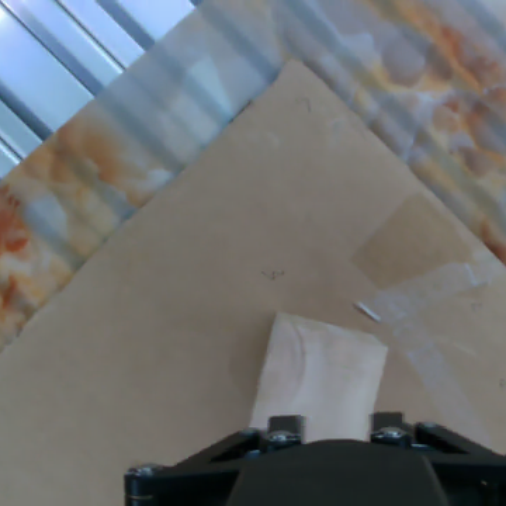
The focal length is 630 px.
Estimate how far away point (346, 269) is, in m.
0.39
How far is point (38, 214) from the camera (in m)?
0.37
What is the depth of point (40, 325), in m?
0.37
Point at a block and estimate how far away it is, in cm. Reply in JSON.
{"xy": [322, 368], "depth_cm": 32.2}
